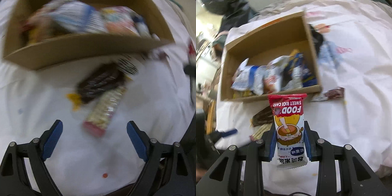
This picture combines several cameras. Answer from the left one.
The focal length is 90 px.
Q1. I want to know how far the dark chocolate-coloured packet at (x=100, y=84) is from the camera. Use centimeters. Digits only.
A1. 14.8

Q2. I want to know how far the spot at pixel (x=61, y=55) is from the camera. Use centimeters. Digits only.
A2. 11.9

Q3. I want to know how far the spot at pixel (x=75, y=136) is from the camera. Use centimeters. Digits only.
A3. 13.6

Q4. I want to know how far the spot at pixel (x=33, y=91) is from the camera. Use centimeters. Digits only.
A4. 13.5

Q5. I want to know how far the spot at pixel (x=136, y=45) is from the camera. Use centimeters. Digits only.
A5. 12.8

